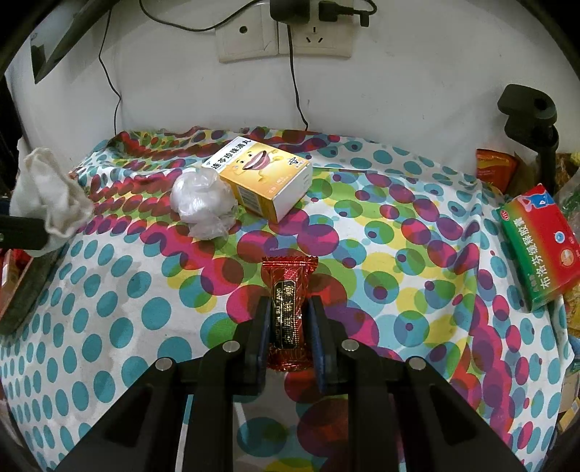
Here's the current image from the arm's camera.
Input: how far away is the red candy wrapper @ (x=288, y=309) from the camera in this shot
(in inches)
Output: That's 4.2 in.
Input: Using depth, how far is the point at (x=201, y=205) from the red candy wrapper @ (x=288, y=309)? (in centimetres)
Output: Roughly 9.8 cm.
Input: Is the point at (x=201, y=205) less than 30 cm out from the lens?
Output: yes
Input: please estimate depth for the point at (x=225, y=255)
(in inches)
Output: Its depth is about 6.2 in.
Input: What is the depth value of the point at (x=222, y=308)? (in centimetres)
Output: 13.1 cm or so.
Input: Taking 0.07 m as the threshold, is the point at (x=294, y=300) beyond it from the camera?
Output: yes
